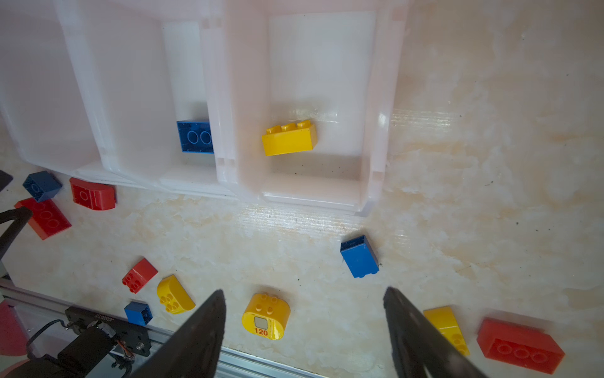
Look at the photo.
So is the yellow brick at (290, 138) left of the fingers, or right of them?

left

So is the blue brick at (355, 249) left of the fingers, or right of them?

right

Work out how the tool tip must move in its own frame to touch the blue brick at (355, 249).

2.4 inches right, 3.4 inches down, 4.7 inches forward

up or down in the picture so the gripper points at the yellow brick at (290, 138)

up

